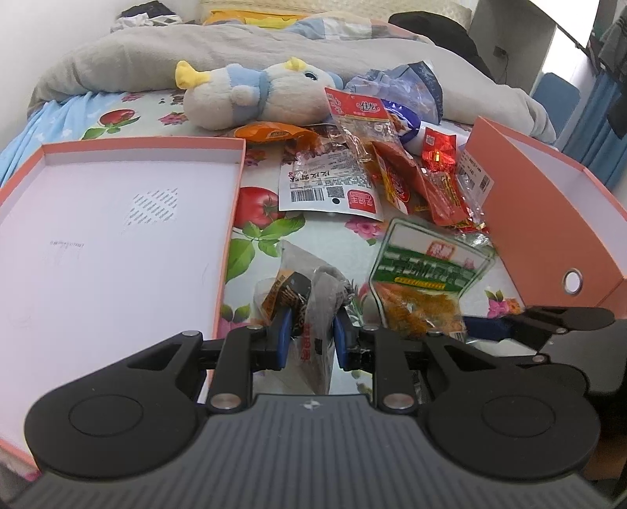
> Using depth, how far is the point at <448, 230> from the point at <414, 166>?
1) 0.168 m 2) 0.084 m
2)
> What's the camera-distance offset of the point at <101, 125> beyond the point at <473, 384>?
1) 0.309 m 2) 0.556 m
1)
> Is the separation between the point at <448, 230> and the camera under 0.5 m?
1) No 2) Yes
2)
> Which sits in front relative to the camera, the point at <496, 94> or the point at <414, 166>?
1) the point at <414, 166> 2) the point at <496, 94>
1)
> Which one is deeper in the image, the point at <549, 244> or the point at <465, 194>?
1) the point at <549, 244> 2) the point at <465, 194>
2)
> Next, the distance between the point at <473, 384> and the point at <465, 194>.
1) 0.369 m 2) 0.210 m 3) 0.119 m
1)
